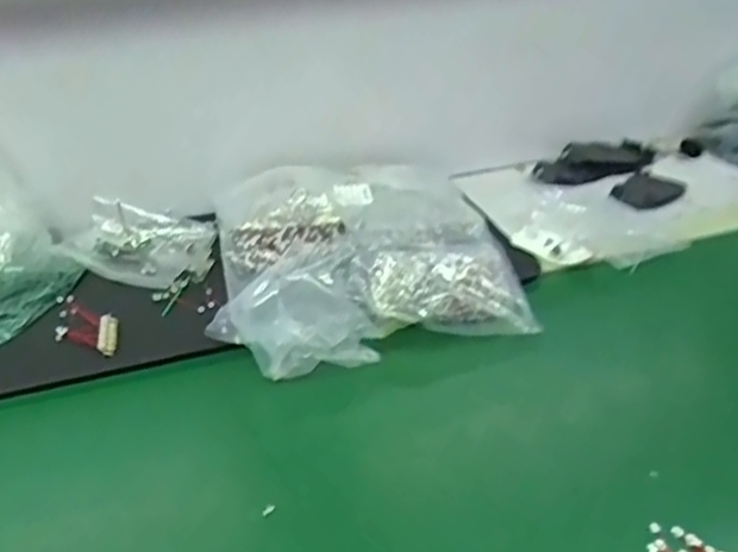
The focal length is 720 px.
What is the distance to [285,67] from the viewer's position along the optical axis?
143.3cm

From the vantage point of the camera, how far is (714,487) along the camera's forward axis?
1.233 metres

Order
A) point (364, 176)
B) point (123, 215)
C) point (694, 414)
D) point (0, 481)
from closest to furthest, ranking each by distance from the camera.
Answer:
point (0, 481), point (364, 176), point (123, 215), point (694, 414)

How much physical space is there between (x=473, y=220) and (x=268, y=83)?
801 mm

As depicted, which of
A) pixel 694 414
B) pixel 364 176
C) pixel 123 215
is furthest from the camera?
pixel 694 414

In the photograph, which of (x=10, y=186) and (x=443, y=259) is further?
(x=10, y=186)

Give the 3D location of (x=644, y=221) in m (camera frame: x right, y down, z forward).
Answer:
(0.380, -0.075, 0.986)

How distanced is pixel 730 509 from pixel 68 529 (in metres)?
1.103

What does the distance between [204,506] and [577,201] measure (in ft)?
1.862

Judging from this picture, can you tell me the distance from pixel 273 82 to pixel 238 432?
92.1cm

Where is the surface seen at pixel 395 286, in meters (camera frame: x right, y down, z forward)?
(0.026, 0.010, 0.704)

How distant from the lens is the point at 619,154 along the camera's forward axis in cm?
108.4

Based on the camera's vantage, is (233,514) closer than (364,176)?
Yes

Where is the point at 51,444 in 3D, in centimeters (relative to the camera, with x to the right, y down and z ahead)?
(-30.9, 16.4, 69.6)

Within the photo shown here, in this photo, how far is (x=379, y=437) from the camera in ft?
2.322

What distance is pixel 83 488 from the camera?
2.322 feet

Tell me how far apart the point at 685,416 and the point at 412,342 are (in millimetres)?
687

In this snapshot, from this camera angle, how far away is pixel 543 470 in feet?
2.320

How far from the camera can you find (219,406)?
0.712m

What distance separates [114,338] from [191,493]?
0.570ft

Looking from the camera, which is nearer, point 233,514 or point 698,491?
point 233,514

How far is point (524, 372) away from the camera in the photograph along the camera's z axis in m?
0.681

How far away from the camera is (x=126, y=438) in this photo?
71.2 centimetres
